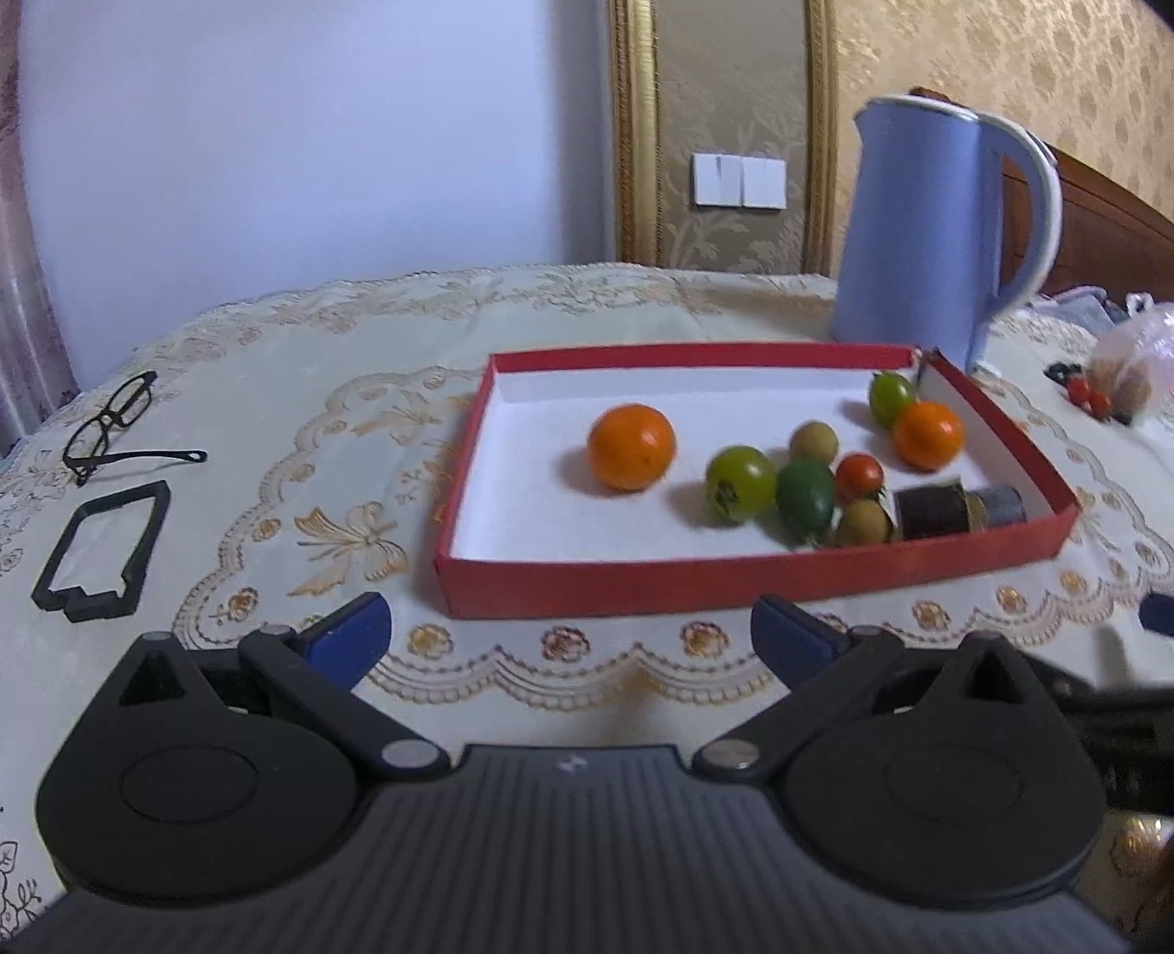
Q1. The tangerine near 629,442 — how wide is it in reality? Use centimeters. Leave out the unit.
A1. 4.2

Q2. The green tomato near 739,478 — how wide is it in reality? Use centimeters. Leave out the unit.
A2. 3.4

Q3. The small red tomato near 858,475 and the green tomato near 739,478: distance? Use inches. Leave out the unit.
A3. 2.7

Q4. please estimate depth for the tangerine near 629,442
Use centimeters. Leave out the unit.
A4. 25.2

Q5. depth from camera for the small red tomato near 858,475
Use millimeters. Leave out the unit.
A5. 244

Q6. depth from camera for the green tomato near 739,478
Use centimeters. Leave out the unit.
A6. 23.1

